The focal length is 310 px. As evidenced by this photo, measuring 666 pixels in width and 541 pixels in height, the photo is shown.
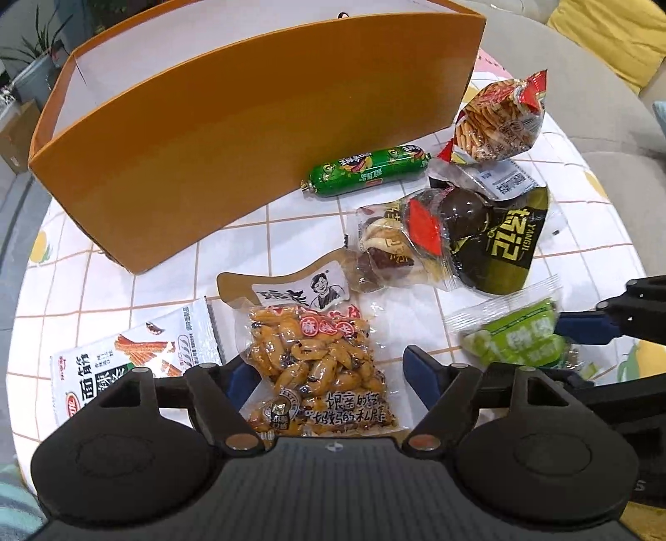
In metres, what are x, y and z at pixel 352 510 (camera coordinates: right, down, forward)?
(0.003, 0.039, 0.041)

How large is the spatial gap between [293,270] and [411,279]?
0.230ft

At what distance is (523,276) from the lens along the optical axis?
0.503ft

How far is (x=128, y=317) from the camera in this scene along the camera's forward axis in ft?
0.55

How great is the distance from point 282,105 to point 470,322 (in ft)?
0.53

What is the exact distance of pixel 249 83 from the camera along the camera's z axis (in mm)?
120

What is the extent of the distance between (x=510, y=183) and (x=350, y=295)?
15.0 centimetres

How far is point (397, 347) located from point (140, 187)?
0.16 meters

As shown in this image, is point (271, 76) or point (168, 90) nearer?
point (168, 90)

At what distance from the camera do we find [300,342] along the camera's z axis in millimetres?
134

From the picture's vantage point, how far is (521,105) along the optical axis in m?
0.14

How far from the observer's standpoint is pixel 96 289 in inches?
6.84

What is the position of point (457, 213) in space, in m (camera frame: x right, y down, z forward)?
(0.071, -0.038, 0.168)

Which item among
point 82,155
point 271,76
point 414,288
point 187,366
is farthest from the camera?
point 414,288

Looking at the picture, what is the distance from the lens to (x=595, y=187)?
0.23m

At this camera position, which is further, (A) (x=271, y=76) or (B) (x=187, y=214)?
(B) (x=187, y=214)

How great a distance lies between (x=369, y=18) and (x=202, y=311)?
0.18m

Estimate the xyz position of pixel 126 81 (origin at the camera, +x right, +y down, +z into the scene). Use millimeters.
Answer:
(-212, -201, 215)

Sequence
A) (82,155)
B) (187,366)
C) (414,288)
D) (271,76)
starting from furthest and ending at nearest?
(414,288) → (187,366) → (271,76) → (82,155)

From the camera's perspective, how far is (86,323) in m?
0.16

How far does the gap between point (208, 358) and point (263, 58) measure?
151 mm

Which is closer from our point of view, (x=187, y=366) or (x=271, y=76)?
(x=271, y=76)

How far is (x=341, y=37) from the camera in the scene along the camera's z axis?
12.2 centimetres
